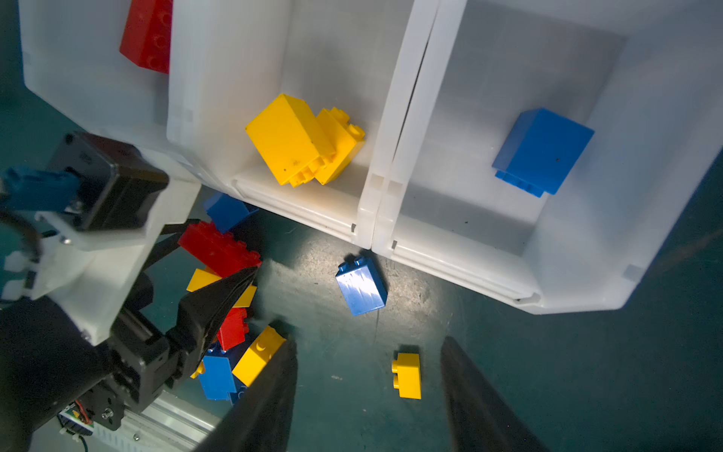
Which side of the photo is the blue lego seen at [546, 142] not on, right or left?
left
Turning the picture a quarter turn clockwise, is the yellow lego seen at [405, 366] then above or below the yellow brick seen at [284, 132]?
below
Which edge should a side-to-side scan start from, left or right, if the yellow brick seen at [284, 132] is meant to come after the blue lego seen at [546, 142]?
right
